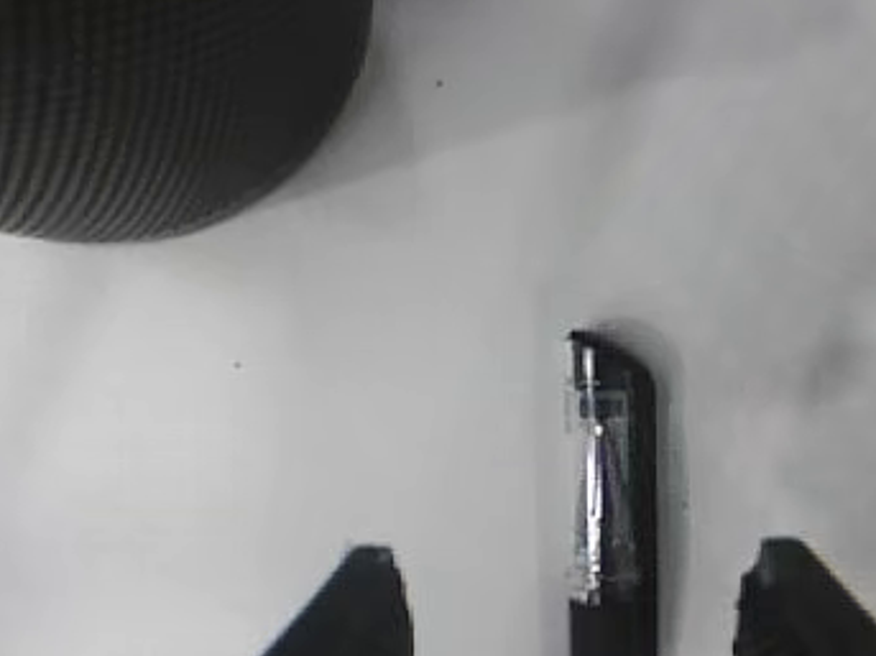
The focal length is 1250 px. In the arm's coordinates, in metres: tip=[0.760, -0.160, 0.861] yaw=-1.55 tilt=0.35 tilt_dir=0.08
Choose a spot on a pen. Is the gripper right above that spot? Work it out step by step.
Pen: at (611, 389)
Spot straight below the gripper: (567, 457)
Offset right in the picture ≈ 0.006 m
Offset up in the picture ≈ 0.010 m
Picture right, in the arm's axes = (cos(yaw), sin(yaw)) = (cos(-1.55), sin(-1.55)) = (0.021, -1.000)
Picture up, in the arm's axes = (-sin(yaw), cos(yaw)) = (1.000, 0.021)
Move = offset right * picture right + offset up * picture up = 0.006 * (0.021, -1.000) + 0.010 * (1.000, 0.021) = (0.010, -0.006) m
Target = tip + move = (0.760, -0.160) + (0.010, -0.006) = (0.770, -0.166) m
Distance to move = sqrt(0.010^2 + (-0.006)^2) = 0.012 m
Lined up (within 0.02 m)? 0.012 < 0.02, so yes
